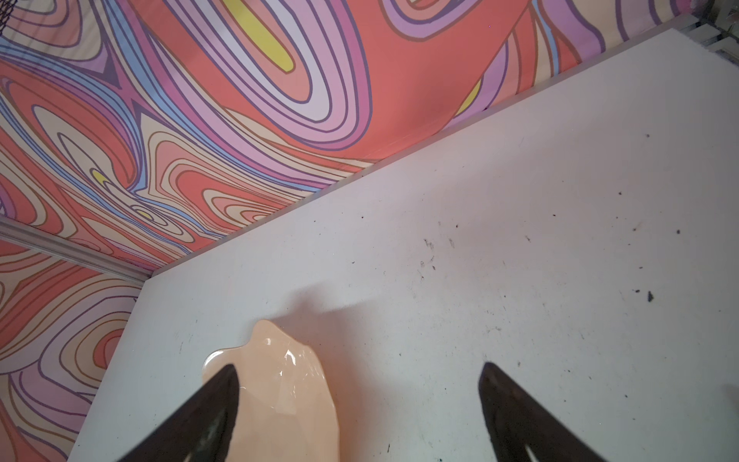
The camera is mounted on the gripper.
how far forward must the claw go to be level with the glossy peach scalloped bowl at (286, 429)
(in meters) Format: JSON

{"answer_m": 0.106}

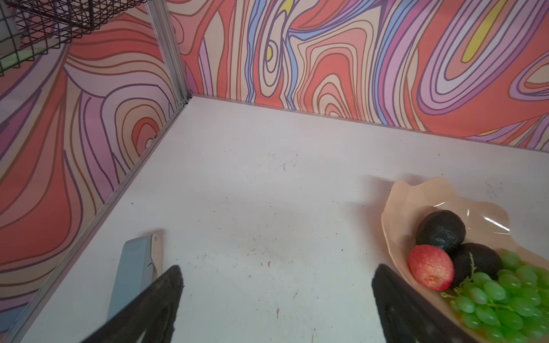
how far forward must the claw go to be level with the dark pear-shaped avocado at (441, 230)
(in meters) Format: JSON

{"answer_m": 0.178}

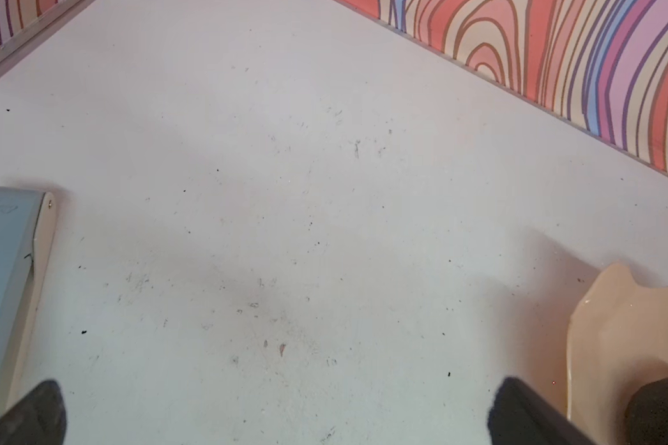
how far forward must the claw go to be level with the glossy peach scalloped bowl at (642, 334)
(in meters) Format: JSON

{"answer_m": 0.197}

